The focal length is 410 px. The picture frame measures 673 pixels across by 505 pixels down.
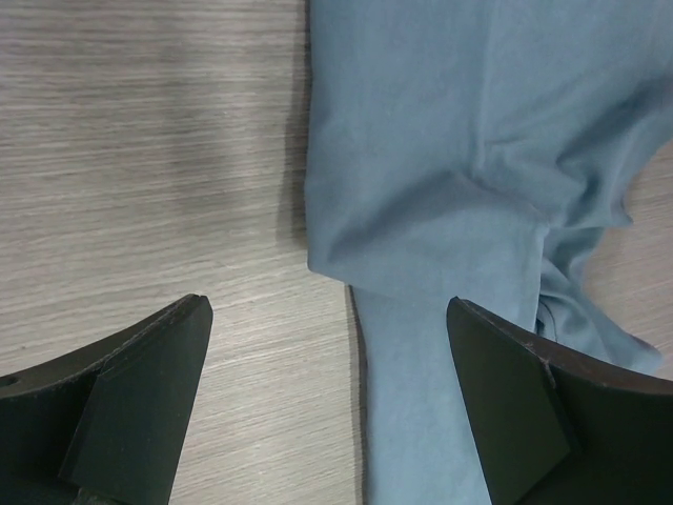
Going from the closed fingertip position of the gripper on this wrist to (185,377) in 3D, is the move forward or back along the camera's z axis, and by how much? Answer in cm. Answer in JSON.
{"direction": "back", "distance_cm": 2.6}

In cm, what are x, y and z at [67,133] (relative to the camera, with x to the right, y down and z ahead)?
(-11.6, -5.2, 17.6)

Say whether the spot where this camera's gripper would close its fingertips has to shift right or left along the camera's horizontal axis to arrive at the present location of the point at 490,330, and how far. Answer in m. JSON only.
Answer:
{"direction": "right", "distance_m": 0.044}

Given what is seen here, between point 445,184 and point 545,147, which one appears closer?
point 445,184

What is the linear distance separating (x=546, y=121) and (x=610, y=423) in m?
0.249

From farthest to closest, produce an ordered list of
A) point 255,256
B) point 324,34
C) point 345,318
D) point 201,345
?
point 345,318, point 255,256, point 324,34, point 201,345

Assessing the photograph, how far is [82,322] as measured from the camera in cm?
20.1

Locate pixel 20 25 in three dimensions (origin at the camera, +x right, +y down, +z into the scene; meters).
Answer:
(-0.124, -0.090, 0.160)

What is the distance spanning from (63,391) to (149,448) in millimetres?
40

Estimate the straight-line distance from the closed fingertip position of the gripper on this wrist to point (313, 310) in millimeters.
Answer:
98

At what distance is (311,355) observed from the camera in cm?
25.4

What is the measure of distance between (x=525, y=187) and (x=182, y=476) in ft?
0.917

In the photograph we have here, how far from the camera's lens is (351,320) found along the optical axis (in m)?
0.257

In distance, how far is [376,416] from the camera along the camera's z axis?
27.9 centimetres

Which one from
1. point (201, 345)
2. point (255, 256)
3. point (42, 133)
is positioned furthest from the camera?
point (255, 256)

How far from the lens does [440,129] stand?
239 millimetres

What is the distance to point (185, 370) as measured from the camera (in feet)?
0.406

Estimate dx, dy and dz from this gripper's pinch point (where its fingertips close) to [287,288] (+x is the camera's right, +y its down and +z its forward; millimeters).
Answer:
(-25, 1, 86)

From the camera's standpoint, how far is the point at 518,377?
3.68 inches

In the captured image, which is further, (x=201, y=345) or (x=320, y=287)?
(x=320, y=287)

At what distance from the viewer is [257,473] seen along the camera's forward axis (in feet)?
0.877

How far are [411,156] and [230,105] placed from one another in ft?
0.337

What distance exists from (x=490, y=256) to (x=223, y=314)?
0.148 meters

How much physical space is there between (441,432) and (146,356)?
270 mm

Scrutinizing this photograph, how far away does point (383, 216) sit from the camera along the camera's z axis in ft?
0.722

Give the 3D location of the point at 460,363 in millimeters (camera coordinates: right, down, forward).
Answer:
(41, 36, 136)

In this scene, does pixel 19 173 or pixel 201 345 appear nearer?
pixel 201 345
